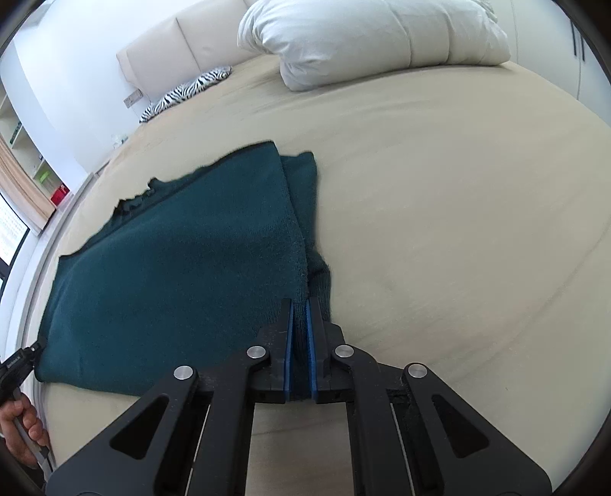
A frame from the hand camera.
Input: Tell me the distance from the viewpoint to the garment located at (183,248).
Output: 7.1 in
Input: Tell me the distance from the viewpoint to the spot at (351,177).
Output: 7.8 in
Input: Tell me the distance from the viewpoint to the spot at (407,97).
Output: 10.3 in
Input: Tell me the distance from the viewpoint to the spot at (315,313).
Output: 3.8 in
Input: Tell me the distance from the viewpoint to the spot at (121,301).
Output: 6.7 in
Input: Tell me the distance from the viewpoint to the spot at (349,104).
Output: 11.5 in
